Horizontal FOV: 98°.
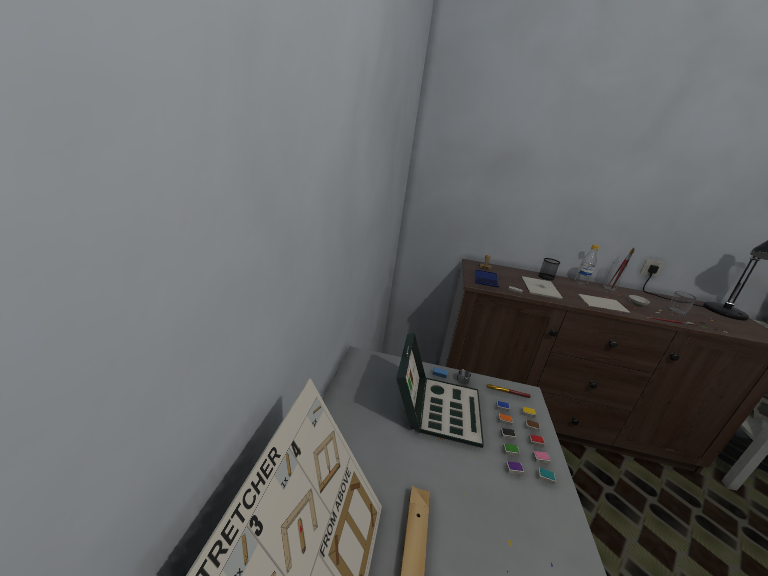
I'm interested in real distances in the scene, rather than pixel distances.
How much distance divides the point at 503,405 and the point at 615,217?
52.97 inches

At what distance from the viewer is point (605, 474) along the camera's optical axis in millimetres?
1658

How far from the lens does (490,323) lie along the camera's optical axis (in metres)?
1.613

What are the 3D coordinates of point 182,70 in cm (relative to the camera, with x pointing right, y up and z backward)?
(-15.2, 16.4, -25.3)

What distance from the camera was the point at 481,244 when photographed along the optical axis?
187.5 centimetres

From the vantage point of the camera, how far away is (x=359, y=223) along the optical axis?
2.997 ft

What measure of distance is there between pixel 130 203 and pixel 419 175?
1.697 m

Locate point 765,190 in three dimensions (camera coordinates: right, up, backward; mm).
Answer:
(1753, 448, -1536)

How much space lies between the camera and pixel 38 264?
0.184 metres

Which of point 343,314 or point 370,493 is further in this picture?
point 343,314

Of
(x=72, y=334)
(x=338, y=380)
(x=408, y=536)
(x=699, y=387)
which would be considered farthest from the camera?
(x=699, y=387)

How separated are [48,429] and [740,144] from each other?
232.3cm

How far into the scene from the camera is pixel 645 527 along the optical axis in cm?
143.7

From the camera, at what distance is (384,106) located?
0.940 meters

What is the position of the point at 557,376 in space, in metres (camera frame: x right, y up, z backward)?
(0.854, -0.436, -1.646)

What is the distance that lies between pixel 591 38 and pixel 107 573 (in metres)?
2.089

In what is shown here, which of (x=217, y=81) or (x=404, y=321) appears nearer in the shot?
(x=217, y=81)

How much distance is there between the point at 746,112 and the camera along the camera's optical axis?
4.736ft

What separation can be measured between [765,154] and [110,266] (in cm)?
233.7

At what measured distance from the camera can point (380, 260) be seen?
1419mm

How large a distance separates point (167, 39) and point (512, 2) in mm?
1763

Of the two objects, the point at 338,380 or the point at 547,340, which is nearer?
the point at 338,380

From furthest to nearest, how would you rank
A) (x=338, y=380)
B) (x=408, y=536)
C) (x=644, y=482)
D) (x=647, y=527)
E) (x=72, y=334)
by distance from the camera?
(x=644, y=482)
(x=647, y=527)
(x=338, y=380)
(x=408, y=536)
(x=72, y=334)
